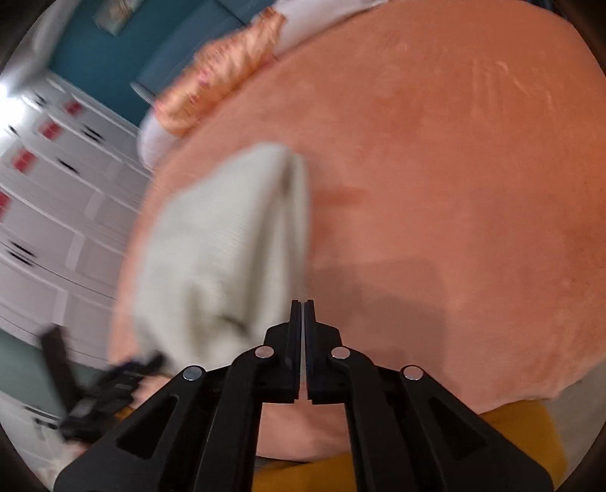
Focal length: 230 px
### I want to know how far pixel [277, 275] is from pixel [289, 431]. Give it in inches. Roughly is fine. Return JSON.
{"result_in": 5}

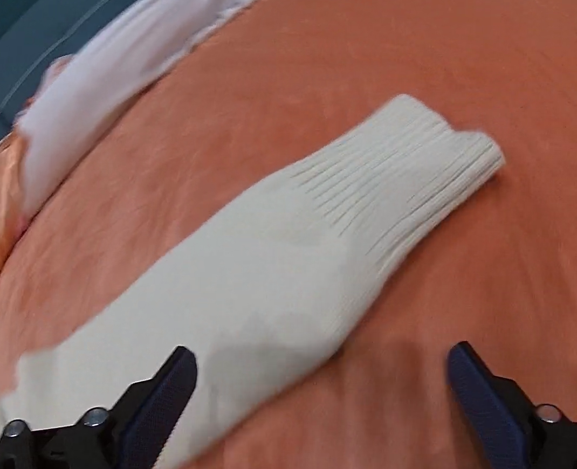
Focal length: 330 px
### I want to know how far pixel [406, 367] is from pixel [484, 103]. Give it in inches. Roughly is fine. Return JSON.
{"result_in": 6}

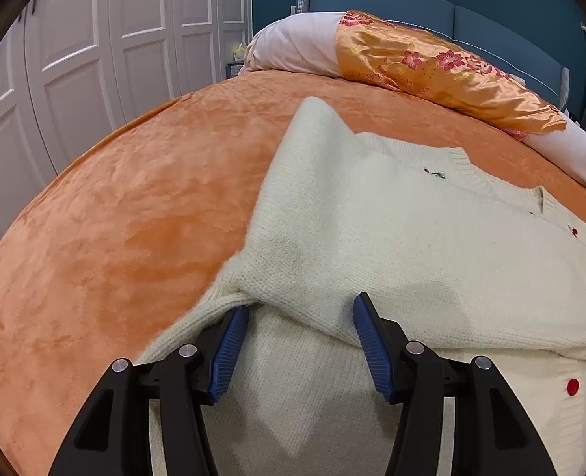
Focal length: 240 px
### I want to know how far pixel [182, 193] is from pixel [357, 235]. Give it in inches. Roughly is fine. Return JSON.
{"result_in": 6}

